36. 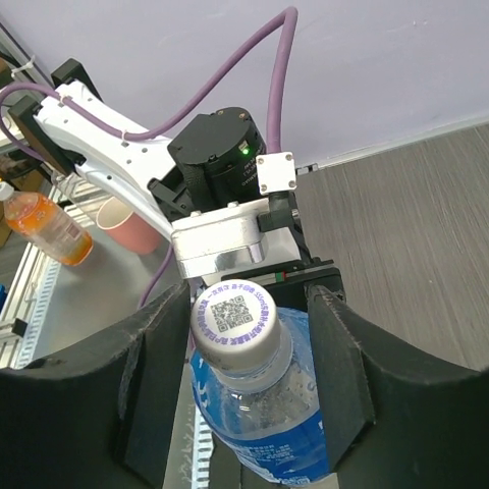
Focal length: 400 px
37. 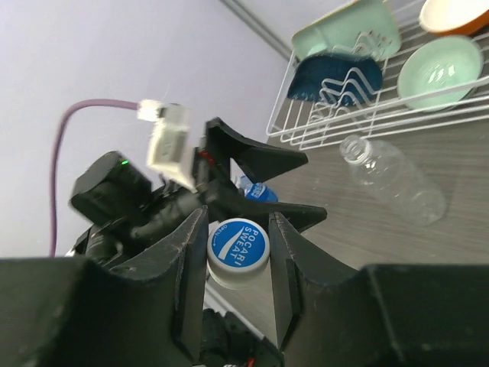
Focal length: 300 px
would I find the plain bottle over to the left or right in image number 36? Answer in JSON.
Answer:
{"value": "left"}
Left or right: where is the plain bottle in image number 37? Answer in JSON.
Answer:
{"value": "right"}
